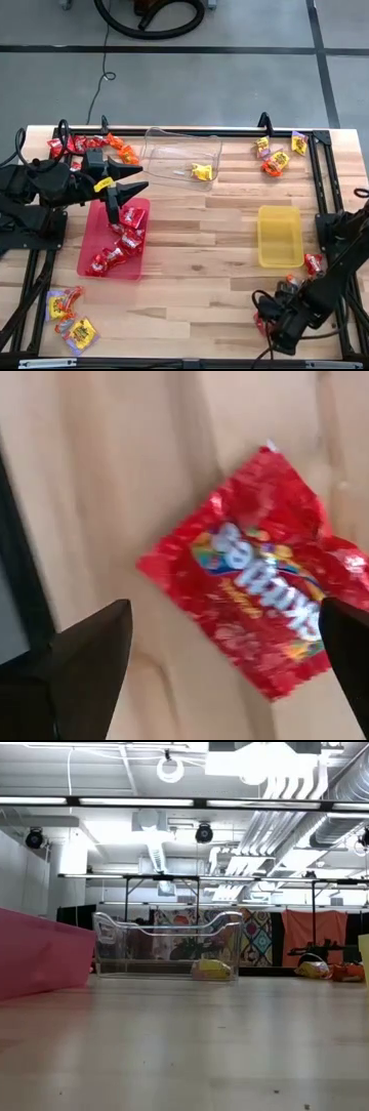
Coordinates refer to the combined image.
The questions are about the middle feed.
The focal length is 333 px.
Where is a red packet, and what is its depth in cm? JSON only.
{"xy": [275, 611], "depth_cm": 13.1}
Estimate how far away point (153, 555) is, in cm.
14.1
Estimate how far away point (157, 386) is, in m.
0.127
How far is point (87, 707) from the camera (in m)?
0.073
